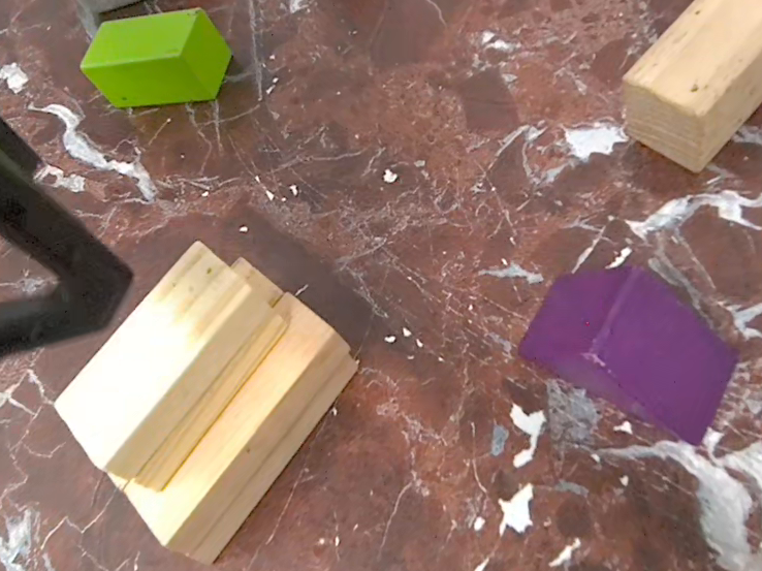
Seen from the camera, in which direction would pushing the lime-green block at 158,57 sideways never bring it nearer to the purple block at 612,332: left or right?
left
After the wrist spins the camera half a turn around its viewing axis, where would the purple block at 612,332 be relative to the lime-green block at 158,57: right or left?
left
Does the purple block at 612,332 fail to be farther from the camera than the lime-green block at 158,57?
yes
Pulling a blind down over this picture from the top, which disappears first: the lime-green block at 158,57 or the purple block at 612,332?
the lime-green block
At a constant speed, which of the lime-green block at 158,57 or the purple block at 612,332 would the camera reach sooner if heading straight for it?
the purple block
